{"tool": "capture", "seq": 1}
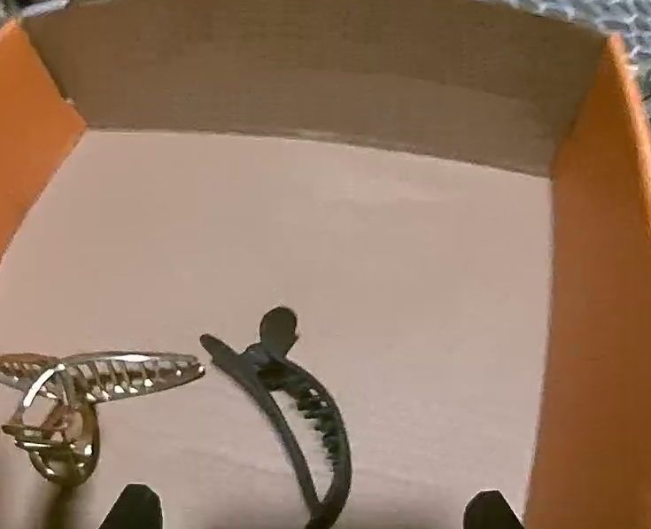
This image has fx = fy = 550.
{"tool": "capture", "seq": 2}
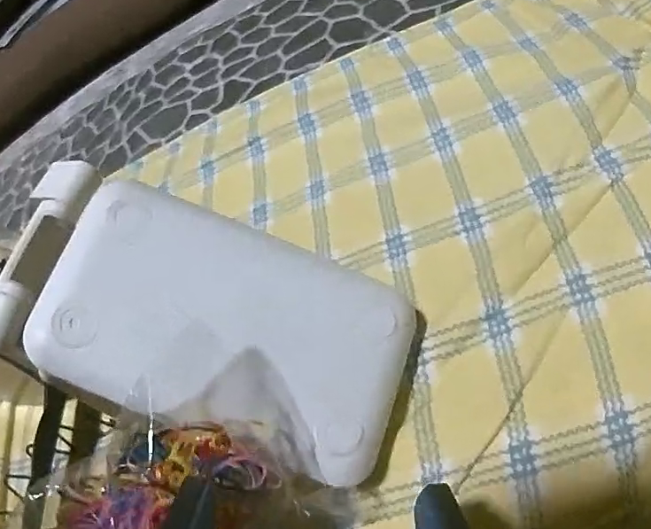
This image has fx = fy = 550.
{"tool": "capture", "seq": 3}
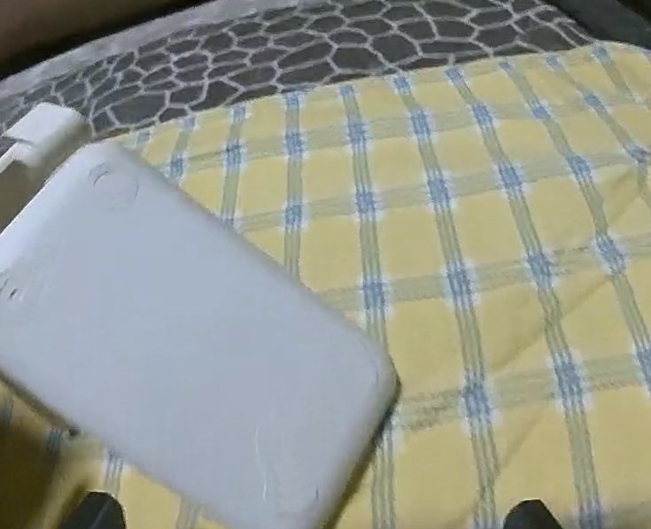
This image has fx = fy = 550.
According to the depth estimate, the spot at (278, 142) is 25.3cm from the camera.
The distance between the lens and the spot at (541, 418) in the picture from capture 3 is 14.1cm.
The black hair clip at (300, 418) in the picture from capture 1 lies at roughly 20.1cm from the camera.
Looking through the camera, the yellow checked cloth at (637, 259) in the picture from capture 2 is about 15.3cm away.
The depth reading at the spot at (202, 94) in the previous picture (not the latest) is 34.8cm.
